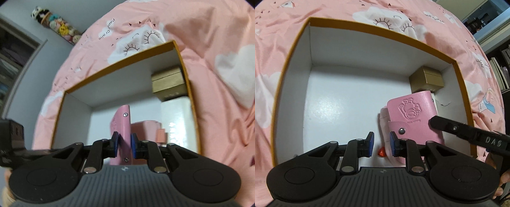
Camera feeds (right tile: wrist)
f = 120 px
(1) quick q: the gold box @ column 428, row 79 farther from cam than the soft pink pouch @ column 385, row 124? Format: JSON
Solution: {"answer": true}
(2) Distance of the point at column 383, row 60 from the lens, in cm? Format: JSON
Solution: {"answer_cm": 22.4}
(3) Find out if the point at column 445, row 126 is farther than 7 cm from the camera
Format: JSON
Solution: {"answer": true}
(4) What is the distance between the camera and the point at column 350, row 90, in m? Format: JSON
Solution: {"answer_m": 0.223}
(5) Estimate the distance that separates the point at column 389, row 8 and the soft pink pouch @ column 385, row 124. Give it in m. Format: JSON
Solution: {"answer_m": 0.370}
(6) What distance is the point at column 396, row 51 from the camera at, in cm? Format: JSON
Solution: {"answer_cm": 19.8}
